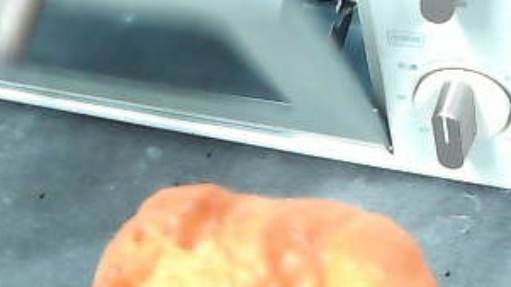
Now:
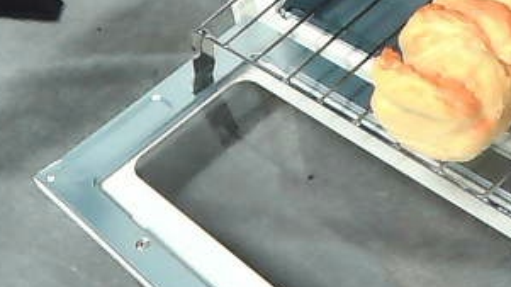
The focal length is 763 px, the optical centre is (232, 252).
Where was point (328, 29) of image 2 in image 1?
hidden
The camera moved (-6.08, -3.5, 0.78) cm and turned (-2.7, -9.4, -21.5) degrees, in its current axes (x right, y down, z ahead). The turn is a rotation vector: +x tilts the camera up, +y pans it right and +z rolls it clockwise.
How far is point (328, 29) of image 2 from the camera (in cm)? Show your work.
Match in image 1: hidden, so can't triangulate
Estimated depth ≈ 43.7 cm
